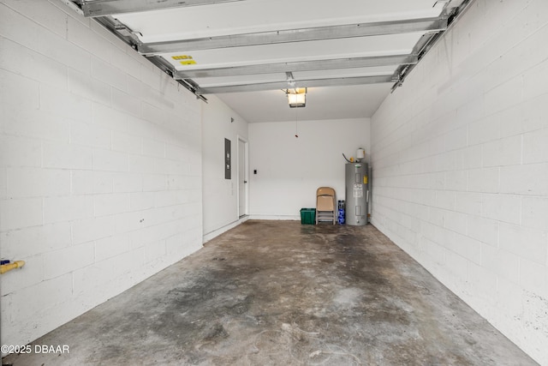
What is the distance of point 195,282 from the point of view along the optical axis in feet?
8.45

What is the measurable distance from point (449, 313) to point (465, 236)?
0.65 m

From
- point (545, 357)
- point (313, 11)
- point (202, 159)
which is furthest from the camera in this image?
point (202, 159)

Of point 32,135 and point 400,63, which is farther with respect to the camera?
point 400,63

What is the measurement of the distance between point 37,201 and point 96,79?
1113 millimetres

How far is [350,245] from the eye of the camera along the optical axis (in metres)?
4.00

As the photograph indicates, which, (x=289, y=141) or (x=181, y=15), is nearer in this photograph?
(x=181, y=15)

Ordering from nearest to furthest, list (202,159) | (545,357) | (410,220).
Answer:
1. (545,357)
2. (410,220)
3. (202,159)

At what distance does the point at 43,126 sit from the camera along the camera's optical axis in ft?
5.51

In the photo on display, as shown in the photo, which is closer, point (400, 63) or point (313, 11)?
point (313, 11)

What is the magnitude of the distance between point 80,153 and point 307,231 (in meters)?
4.18

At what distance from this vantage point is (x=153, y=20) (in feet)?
7.00

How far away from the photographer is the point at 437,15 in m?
2.10

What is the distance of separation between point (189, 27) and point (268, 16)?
2.44 ft

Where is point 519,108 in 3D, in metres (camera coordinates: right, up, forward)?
(1.56, 0.47, 1.57)

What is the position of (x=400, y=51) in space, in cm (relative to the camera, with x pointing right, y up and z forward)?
(140, 146, 274)

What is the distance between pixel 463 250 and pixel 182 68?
357 centimetres

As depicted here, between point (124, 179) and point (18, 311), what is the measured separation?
47.7 inches

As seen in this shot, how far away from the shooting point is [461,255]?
85.4 inches

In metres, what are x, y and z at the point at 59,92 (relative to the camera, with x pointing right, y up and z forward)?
(-1.56, 0.66, 1.79)

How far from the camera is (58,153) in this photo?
5.85 ft

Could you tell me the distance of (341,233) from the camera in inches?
195

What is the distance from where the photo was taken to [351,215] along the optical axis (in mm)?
5914
